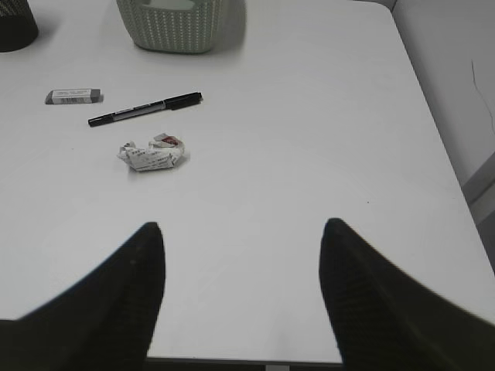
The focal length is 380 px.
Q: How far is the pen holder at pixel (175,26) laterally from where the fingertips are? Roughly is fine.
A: Left: 8 cm
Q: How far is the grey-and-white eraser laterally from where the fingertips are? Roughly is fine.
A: Left: 21 cm
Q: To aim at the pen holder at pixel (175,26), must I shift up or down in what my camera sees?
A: Up
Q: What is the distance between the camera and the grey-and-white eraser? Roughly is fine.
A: ~46 cm
